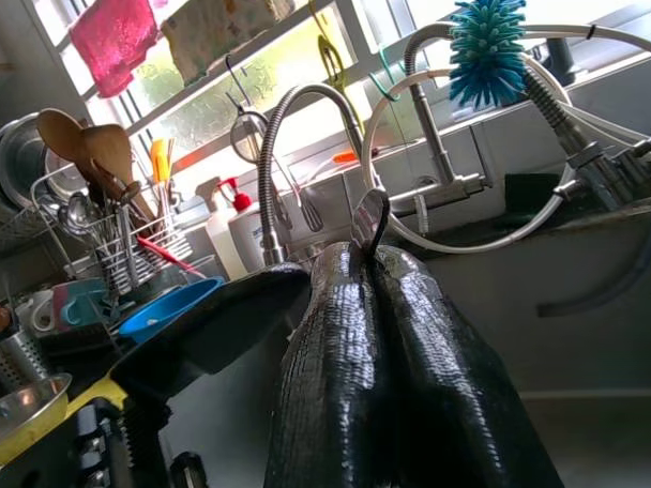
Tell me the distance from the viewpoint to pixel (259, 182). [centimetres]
46.5 cm
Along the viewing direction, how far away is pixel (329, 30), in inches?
23.3 in
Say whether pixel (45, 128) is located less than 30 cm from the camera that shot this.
Nope
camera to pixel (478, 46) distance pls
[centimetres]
32.0 cm
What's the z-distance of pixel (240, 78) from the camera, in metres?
0.698 m
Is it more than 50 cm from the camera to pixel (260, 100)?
Yep
